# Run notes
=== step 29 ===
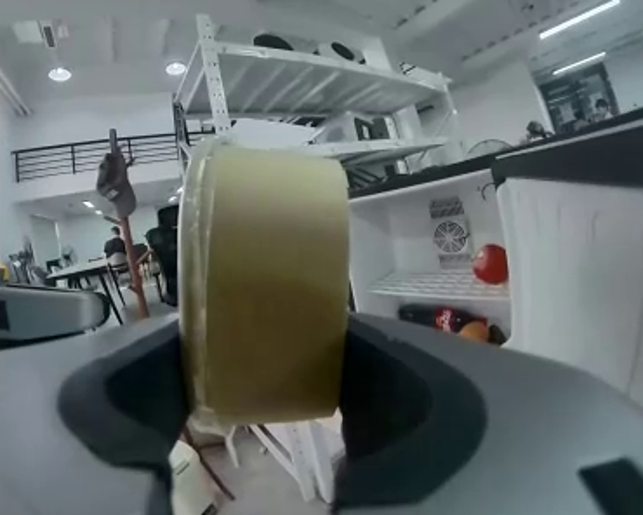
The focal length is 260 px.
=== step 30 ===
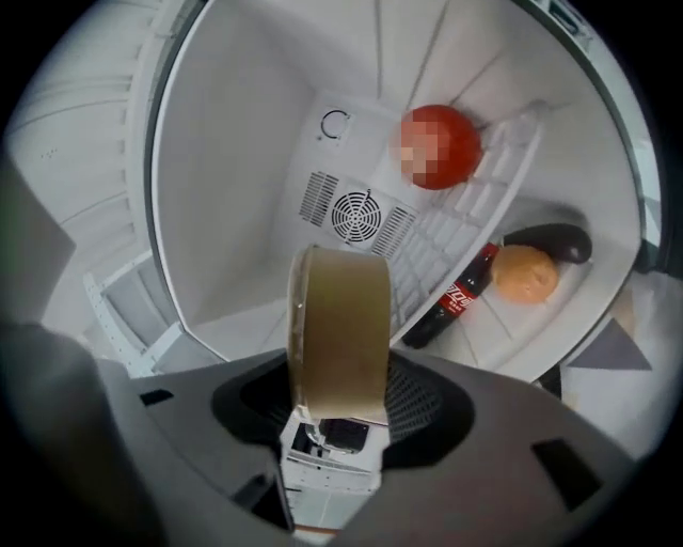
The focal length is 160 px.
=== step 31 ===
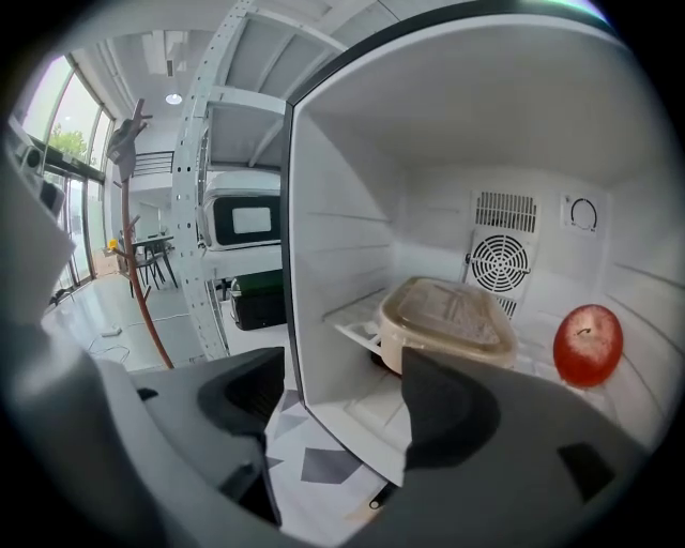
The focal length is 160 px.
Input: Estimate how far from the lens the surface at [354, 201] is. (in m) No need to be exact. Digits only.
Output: 0.2
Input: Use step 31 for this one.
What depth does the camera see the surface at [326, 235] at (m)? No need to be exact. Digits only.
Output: 0.2
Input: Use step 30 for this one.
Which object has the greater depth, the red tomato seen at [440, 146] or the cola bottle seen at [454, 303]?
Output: cola bottle
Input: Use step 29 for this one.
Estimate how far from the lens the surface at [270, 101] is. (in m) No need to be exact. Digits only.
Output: 1.3
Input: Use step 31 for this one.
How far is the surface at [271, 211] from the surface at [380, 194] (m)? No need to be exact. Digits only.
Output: 0.4
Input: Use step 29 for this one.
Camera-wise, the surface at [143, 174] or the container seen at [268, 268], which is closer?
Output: container seen at [268, 268]
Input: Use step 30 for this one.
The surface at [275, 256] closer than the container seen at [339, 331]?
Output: Nope
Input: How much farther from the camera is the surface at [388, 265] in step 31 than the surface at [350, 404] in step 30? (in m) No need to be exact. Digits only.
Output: 0.2
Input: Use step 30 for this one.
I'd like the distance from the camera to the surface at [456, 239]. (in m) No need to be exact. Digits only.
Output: 0.1
